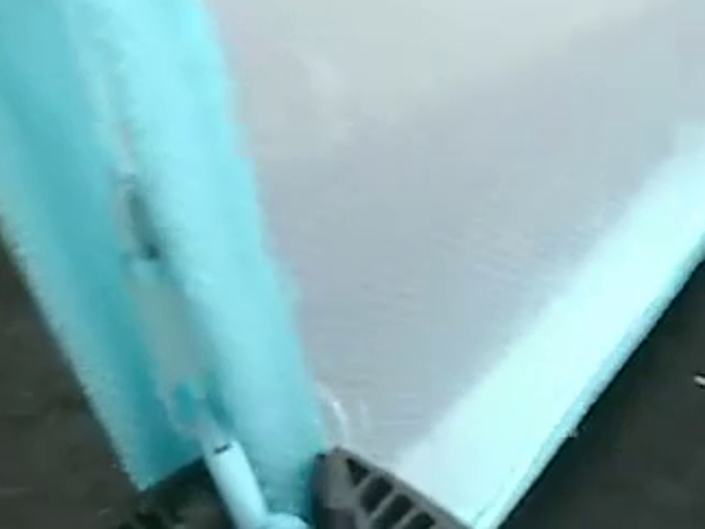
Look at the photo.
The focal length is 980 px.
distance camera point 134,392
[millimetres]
115

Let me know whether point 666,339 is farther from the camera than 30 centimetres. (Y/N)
N

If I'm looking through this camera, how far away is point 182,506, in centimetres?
11.3

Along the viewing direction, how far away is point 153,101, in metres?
0.093

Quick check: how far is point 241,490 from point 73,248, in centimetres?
3.5

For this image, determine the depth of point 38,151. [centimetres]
9.6

